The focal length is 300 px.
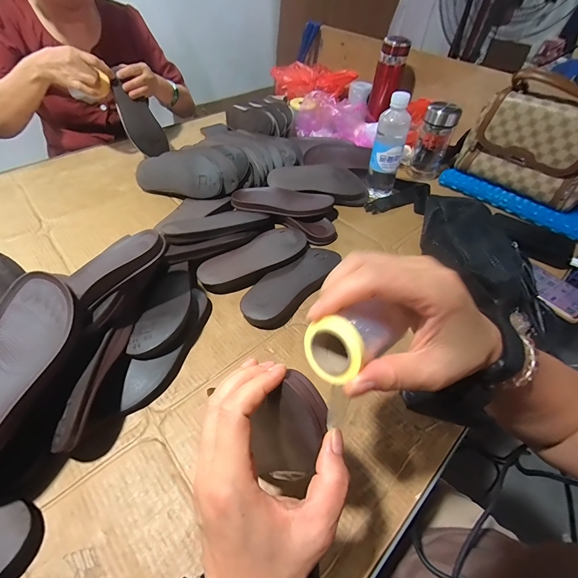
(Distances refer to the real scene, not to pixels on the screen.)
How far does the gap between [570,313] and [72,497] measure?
707 millimetres

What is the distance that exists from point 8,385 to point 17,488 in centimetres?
10.3

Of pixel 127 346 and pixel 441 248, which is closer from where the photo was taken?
pixel 127 346

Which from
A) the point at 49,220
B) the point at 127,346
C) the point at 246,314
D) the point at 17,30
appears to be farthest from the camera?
the point at 17,30

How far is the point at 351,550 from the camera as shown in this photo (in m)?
0.290

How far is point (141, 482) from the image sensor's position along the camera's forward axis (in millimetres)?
317

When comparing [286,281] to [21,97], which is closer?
[286,281]

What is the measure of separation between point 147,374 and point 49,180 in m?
0.613

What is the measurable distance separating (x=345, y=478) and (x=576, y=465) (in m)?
0.263

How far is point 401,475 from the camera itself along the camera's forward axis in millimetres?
336

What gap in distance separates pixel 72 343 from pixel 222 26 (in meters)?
2.309

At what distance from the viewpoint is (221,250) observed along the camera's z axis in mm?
522

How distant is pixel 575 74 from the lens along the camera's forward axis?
138.8cm

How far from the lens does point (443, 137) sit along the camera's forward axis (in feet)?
2.295

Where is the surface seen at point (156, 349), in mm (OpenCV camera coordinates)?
(-166, 76, 376)

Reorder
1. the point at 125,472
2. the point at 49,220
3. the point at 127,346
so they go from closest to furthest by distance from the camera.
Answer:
1. the point at 125,472
2. the point at 127,346
3. the point at 49,220

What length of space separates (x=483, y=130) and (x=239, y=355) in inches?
28.18

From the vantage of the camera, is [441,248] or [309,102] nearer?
[441,248]

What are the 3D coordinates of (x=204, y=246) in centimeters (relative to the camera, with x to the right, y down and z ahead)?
(-14.3, -7.1, 50.8)

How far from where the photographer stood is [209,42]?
1.934 metres

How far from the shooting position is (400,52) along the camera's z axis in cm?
74.8

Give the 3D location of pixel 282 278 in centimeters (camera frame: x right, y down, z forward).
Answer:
(-1.0, -1.7, 49.2)

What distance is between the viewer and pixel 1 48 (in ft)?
2.262
